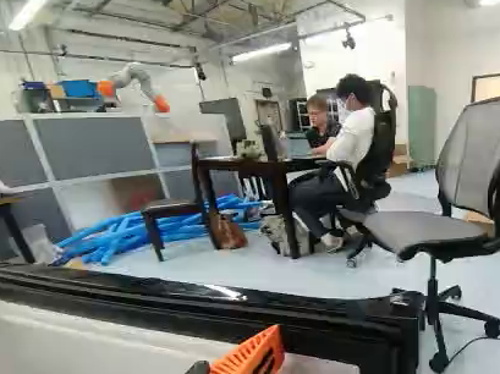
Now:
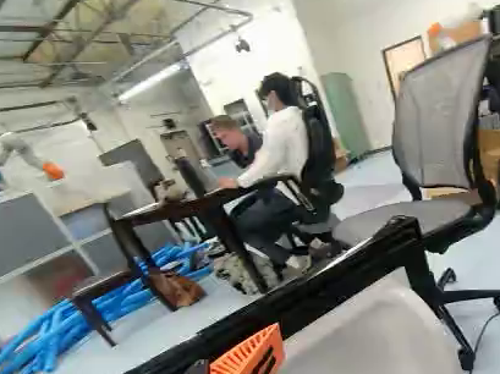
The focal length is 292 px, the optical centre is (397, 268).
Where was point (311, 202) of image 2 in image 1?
[358, 192]
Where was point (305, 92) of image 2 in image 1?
[384, 97]
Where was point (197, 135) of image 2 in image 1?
[286, 108]
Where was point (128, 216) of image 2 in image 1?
[209, 160]
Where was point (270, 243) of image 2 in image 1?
[314, 218]
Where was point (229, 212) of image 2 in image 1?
[289, 181]
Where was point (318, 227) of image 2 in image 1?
[356, 216]
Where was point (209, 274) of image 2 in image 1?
[256, 229]
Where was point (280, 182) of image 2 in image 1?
[338, 168]
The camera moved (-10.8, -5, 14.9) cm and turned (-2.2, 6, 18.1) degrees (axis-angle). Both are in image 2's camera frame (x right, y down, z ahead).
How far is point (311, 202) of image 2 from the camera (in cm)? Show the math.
Match in image 1: (358, 192)
Lens distortion: small
Corrected for the turn = (358, 192) rotated by (2.2, -6, -18.1) degrees = (302, 199)
Shift in x = 302 - 311 = -9 px, too small to triangulate
Estimated depth ≈ 187.1 cm
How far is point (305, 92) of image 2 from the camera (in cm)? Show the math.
Match in image 1: (384, 97)
Lens distortion: small
Corrected for the turn = (384, 97) rotated by (2.2, -6, -18.1) degrees = (296, 96)
Shift in x = 296 - 305 = -9 px, too small to triangulate
Estimated depth ≈ 179.5 cm
